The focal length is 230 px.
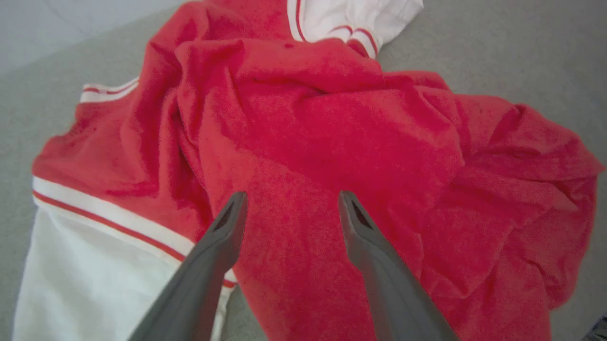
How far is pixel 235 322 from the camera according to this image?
0.467 feet

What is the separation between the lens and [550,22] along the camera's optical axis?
275 mm

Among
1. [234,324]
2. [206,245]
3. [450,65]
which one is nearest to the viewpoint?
[206,245]

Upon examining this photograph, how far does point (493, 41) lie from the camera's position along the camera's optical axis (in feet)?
0.814

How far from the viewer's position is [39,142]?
0.645 feet

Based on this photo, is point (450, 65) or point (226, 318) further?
point (450, 65)

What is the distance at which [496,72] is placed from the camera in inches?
8.87

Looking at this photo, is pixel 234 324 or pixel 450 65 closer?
pixel 234 324

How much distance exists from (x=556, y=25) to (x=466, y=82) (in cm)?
20.4

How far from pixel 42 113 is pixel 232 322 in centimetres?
26.6

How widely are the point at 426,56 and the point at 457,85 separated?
0.147 feet

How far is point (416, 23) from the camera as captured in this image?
26.1 centimetres

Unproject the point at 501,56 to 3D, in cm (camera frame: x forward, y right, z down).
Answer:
(23.7, 21.0, -11.5)

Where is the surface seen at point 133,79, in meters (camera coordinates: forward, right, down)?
(0.226, -0.165, -0.085)

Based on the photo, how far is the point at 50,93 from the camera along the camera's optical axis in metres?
0.232

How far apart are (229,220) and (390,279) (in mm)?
56

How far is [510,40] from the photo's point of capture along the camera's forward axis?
0.251 metres

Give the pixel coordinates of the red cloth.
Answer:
(332,123)
